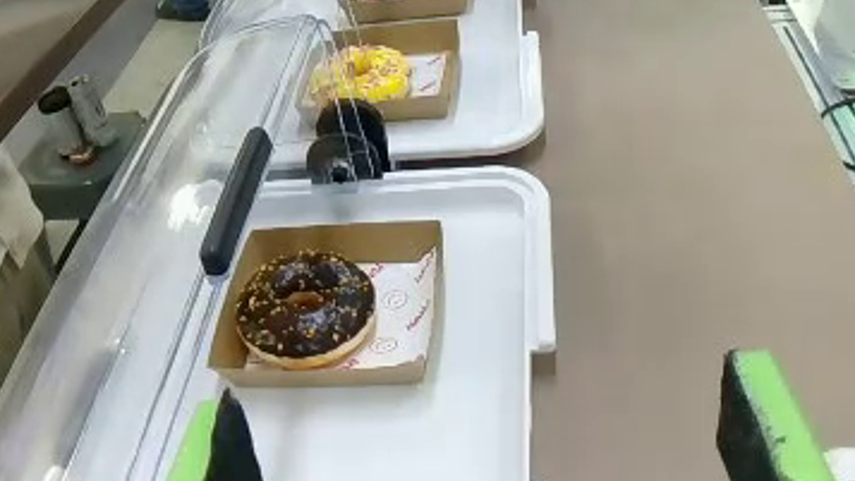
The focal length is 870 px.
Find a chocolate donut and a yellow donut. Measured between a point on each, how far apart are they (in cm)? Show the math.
Chocolate donut: at (307, 305), depth ≈ 55.7 cm
Yellow donut: at (362, 72), depth ≈ 78.1 cm
Gap in the image plane ≈ 17.0 cm
Depth gap = 78.1 - 55.7 = 22.4 cm
Total distance = √(gap in the image plane² + depth gap²) = √(17.0² + 22.4²) = 28.1 cm
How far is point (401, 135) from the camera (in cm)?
72.1
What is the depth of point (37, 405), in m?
0.37
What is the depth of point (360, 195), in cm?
65.7
